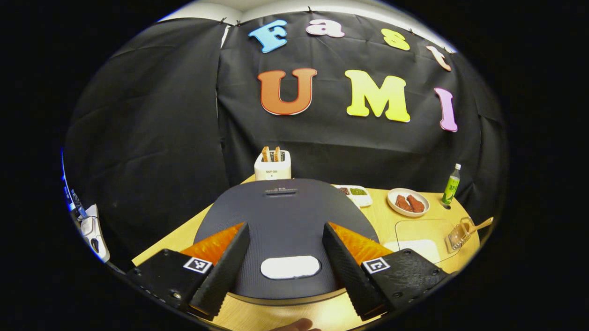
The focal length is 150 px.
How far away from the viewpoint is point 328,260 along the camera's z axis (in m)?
0.110

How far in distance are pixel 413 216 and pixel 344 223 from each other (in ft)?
1.355

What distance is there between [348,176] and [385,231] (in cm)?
41.5

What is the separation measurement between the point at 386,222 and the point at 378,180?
14.30 inches

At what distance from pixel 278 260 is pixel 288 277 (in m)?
0.023

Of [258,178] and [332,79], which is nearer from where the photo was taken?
[258,178]

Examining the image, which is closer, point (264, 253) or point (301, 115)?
point (264, 253)

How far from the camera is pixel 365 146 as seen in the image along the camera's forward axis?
0.649 meters

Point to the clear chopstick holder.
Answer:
[457,234]

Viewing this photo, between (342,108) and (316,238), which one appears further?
(342,108)

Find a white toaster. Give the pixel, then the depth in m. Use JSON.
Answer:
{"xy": [272, 167], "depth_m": 0.454}

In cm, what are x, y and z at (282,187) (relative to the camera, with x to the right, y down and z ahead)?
(-1.9, 4.2, 24.6)

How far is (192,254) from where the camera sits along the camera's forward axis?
71 mm

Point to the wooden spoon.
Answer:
(482, 224)

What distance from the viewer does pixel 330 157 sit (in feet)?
2.317

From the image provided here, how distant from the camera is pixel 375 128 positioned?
2.002 feet

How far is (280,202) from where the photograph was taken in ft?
0.682

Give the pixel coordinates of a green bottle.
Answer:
(451, 184)

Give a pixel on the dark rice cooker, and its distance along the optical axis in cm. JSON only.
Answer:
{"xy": [283, 213], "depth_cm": 18.3}

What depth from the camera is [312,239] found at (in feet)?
0.460

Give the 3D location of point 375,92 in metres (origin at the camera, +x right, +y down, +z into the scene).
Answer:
(0.384, -0.390, 0.552)

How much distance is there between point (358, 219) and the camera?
0.542 ft

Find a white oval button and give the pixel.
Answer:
[290, 268]
